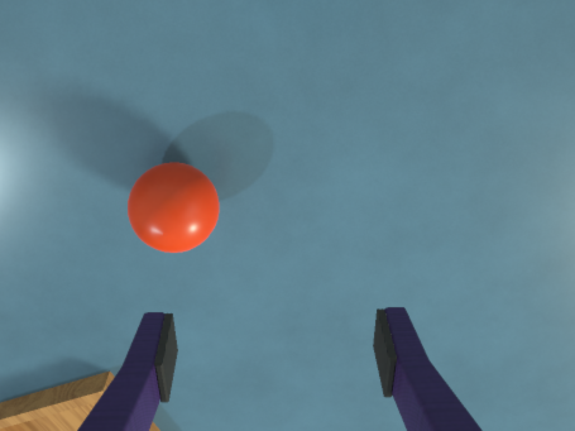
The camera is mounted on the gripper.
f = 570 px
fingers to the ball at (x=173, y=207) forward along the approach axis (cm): 10.2
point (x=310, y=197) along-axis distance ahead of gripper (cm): 13.9
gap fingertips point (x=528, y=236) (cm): 20.2
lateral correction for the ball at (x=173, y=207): left
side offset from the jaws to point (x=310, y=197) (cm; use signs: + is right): 1.9
